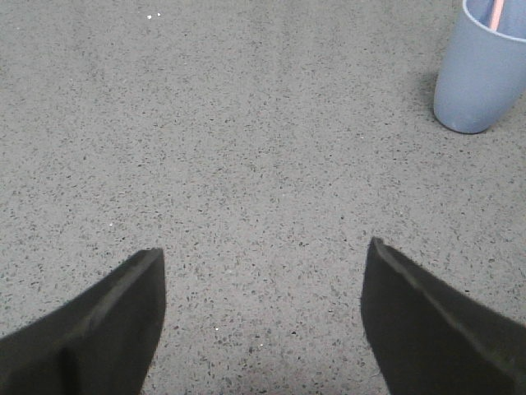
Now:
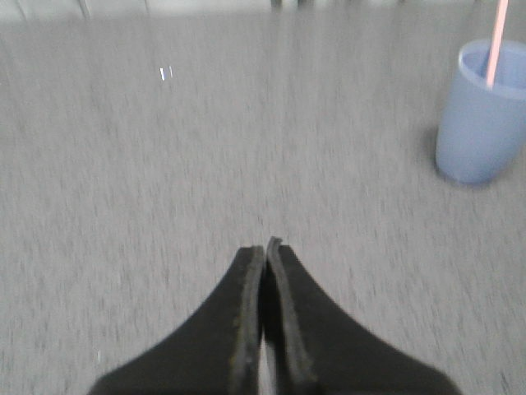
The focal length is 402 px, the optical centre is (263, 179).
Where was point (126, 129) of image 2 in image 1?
[113, 75]
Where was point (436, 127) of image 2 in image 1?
[435, 74]
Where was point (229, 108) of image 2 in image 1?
[221, 53]
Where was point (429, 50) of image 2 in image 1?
out of view
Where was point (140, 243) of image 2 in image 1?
[131, 191]
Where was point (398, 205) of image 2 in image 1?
[392, 153]
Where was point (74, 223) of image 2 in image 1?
[63, 171]
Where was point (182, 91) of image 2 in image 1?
[171, 36]
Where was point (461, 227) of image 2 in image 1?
[455, 174]
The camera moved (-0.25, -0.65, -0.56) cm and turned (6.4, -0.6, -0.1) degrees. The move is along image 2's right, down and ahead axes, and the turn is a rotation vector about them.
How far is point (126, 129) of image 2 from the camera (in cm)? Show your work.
In image 1: (113, 75)
Lens distortion: small
Without the rotation = (113, 75) rotated by (-6.4, 0.6, 0.1) degrees = (121, 122)
Shift in y = 122 - 129 = -7 px, too small to triangulate
Estimated depth ≈ 43.6 cm
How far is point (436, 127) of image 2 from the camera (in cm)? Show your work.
In image 1: (435, 74)
Lens distortion: small
Without the rotation = (435, 74) rotated by (-6.4, 0.6, 0.1) degrees = (436, 121)
Shift in y = 121 - 127 = -6 px, too small to triangulate
Estimated depth ≈ 44.5 cm
